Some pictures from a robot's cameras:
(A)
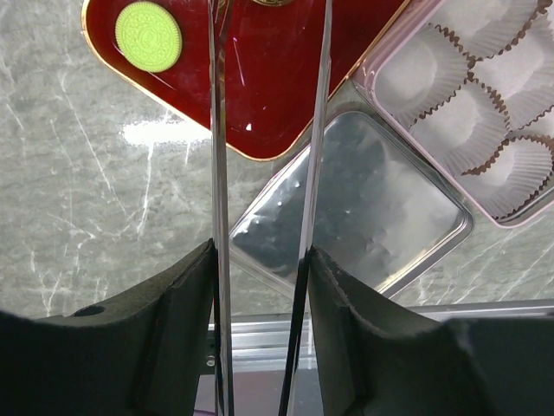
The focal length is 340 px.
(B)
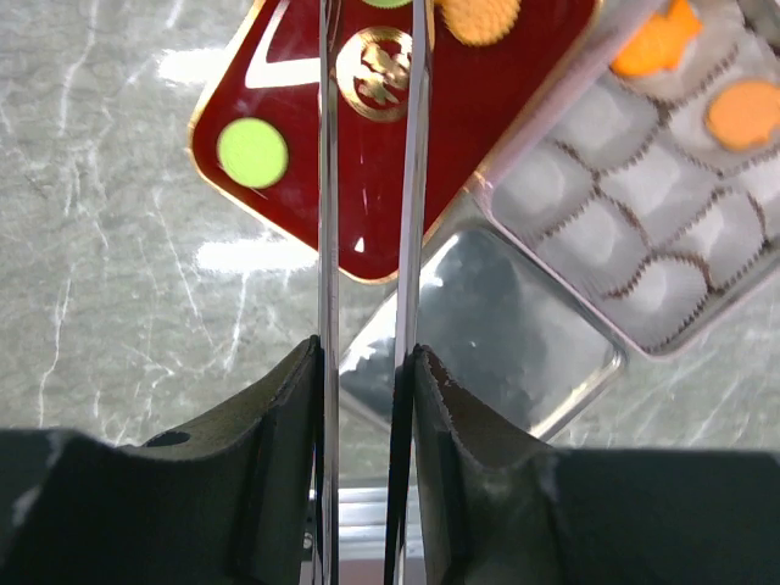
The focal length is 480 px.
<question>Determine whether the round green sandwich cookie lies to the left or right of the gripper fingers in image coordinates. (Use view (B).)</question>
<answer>left</answer>
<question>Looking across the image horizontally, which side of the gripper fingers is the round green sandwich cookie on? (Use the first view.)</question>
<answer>left</answer>
